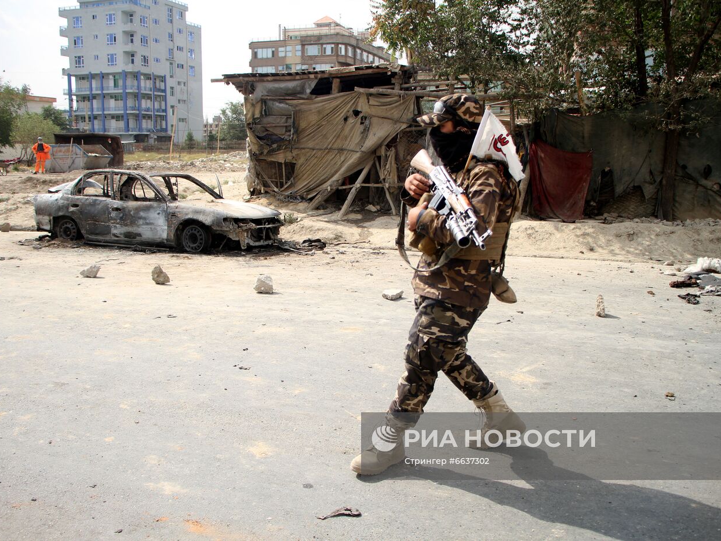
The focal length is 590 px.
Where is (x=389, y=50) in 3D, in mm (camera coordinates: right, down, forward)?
(713, -5469, 14757)

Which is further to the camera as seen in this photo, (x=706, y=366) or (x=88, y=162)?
(x=88, y=162)

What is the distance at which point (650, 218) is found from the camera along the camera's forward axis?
12.9m

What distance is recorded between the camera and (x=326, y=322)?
17.6 ft

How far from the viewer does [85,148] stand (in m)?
26.3

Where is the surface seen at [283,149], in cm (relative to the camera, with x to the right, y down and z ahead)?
(-197, -311, 1526)

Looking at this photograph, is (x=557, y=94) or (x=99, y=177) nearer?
(x=99, y=177)

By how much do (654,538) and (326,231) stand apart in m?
10.5

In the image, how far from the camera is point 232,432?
312cm

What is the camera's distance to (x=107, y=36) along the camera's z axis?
71.5m

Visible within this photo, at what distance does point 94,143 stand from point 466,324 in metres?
28.1

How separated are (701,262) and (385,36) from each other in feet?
30.6

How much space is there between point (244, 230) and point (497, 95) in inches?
246

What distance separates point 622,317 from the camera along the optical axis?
5.82m

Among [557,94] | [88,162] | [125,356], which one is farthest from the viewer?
[88,162]

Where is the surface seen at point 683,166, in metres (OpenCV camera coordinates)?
(6.90, -2.23, 12.71)

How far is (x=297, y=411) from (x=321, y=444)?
42 cm

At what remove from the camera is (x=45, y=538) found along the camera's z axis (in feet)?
7.35

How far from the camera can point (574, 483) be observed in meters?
2.67

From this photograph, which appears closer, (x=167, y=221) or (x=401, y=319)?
(x=401, y=319)

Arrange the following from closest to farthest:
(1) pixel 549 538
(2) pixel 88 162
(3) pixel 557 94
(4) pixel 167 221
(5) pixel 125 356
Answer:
(1) pixel 549 538 < (5) pixel 125 356 < (4) pixel 167 221 < (3) pixel 557 94 < (2) pixel 88 162

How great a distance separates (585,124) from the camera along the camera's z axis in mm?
13066

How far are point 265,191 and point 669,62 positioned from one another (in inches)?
388
